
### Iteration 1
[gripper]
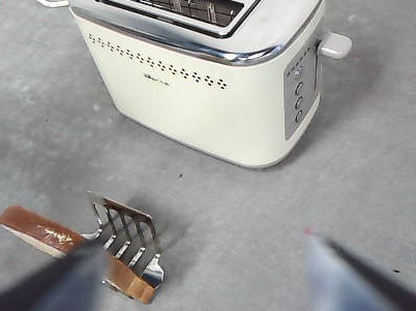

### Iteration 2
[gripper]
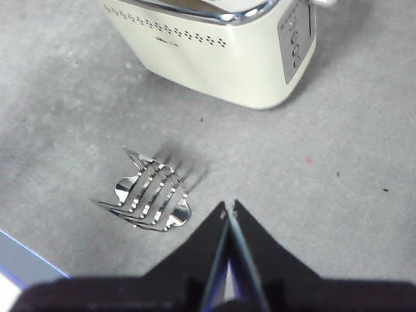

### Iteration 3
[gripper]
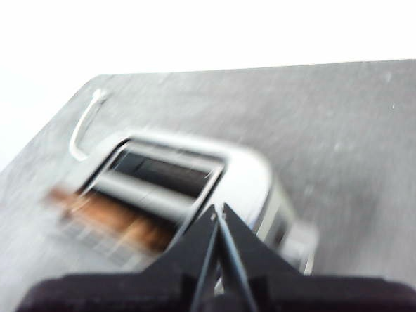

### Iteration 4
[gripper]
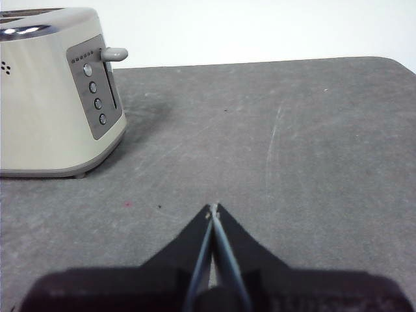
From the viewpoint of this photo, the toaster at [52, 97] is 30.5 cm away.
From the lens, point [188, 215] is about 30.0 cm away.
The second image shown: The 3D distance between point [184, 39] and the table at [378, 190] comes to 26.9 cm.
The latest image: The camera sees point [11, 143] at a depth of 33.1 cm.
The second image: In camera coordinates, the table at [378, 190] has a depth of 38.1 cm.
